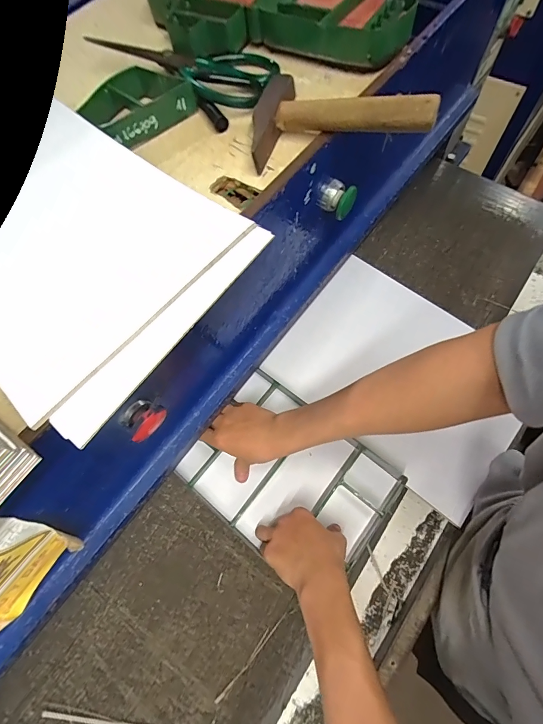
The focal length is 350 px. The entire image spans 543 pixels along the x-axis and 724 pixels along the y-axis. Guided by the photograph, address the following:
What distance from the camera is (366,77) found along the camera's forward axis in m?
0.373

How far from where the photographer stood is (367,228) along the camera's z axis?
0.553 m

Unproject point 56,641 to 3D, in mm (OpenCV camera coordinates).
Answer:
(-288, 375, 473)

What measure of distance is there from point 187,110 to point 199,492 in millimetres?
475

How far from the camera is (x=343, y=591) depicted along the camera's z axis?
0.359 metres

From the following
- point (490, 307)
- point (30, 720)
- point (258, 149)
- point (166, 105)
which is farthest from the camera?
point (490, 307)

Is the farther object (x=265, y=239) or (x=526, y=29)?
(x=526, y=29)

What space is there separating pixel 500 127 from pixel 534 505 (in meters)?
1.512

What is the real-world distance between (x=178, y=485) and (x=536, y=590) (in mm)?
437

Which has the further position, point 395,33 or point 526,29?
point 526,29

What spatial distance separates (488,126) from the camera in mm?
1258

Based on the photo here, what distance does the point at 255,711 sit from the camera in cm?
43.7

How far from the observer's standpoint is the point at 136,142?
360mm

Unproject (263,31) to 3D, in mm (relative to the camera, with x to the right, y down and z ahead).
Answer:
(-9, -368, 393)

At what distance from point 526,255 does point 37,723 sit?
3.393 ft

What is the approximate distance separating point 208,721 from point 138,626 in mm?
139

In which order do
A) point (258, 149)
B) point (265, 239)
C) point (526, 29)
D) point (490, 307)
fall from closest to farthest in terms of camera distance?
point (265, 239), point (258, 149), point (490, 307), point (526, 29)

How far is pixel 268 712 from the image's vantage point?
17.15 inches

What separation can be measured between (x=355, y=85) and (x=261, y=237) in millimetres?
255

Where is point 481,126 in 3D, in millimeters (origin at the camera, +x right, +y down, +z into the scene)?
(751, -842, 1261)

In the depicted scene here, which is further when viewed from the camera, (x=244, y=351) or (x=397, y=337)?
(x=397, y=337)

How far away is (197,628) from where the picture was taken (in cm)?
47.2

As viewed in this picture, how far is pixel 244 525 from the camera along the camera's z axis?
0.491 metres
